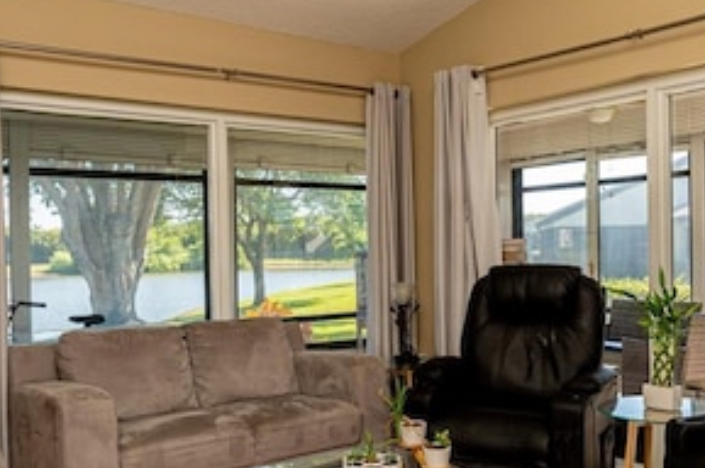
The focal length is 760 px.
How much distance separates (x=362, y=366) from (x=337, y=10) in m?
2.10

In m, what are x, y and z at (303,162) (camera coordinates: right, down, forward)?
(-0.29, -0.45, 4.90)

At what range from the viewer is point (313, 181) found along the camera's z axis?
494cm

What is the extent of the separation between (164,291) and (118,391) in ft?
3.00

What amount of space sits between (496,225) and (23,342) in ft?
8.62

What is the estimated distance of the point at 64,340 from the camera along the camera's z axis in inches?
142

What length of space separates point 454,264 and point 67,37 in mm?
2413

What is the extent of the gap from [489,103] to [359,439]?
2.16 meters

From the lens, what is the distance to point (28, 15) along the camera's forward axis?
3.93m

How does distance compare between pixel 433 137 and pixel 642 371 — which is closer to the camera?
pixel 642 371

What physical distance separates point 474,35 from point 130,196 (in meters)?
2.24

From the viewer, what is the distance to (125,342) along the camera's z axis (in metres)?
3.70

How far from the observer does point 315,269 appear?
492cm

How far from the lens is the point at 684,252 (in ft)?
12.0

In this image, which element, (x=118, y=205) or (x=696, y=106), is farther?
(x=118, y=205)

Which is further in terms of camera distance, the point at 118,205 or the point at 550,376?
the point at 118,205

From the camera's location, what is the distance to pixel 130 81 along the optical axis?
422cm

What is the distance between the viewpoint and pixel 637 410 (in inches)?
118

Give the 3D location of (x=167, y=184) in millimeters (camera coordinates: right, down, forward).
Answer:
(-1025, -279, 4432)

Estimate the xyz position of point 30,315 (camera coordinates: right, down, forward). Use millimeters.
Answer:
(-1621, 421, 4063)

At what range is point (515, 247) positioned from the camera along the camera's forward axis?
453cm
